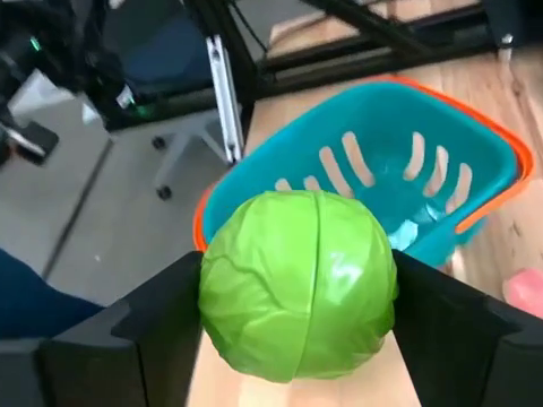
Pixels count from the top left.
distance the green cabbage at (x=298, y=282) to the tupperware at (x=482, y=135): 10 inches
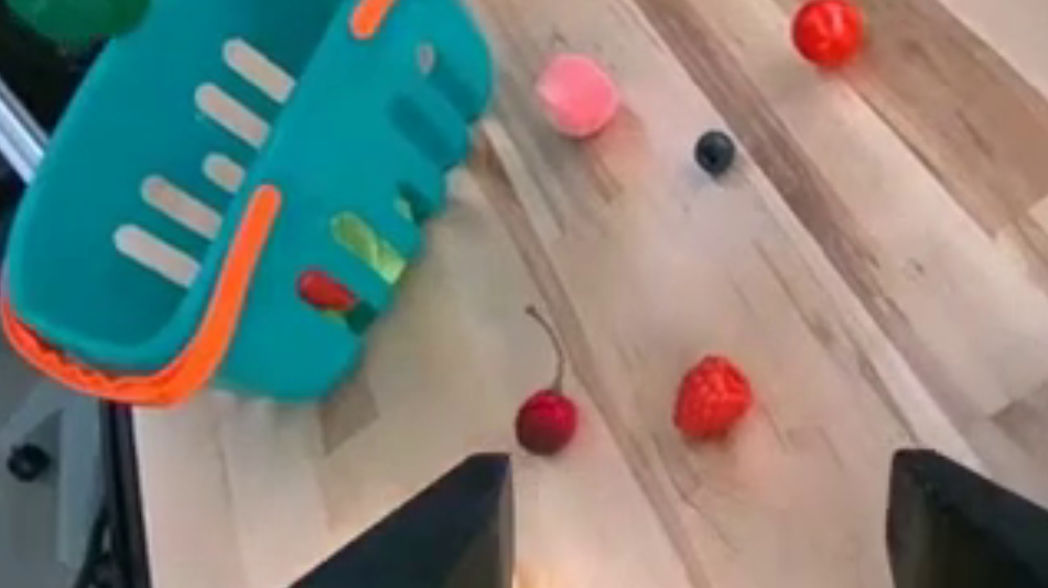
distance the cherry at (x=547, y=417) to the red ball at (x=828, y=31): 7 inches
